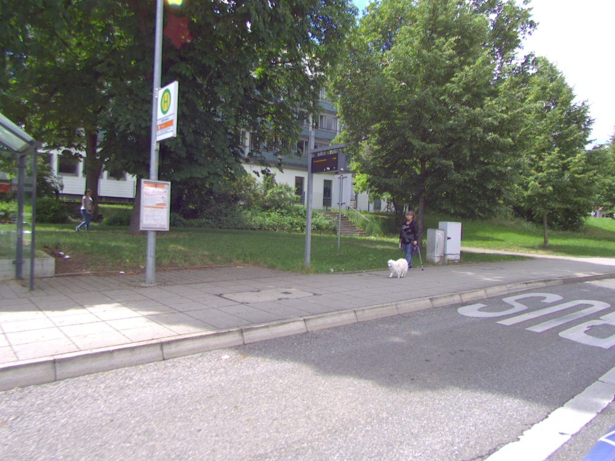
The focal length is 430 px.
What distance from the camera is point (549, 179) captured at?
2169 centimetres

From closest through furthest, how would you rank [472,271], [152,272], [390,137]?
[152,272]
[472,271]
[390,137]

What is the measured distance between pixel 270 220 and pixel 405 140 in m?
11.7

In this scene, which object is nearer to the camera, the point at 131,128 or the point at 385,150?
the point at 131,128

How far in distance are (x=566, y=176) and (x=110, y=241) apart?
19.8 meters

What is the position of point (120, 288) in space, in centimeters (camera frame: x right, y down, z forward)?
(-317, 95, 702)

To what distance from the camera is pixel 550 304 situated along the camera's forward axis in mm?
8224

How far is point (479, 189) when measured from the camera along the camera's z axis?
15437 millimetres

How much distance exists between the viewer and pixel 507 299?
8.78 m

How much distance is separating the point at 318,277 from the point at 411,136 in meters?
7.64

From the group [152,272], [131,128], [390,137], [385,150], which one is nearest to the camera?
[152,272]

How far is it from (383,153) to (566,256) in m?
8.23

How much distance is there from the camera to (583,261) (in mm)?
15890

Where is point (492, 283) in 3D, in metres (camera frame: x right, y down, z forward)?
(3.88, 1.09, 9.42)

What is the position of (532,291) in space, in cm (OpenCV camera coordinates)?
(486, 127, 979)

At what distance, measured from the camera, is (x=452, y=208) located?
49.8ft

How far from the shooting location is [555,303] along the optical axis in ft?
27.9

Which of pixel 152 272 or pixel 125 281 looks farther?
pixel 152 272

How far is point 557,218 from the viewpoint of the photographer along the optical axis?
33142 millimetres

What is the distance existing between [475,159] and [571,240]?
13591mm

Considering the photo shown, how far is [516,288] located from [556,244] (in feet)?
50.2

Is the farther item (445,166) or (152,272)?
(445,166)

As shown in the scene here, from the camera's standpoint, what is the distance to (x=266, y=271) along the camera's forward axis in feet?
32.6
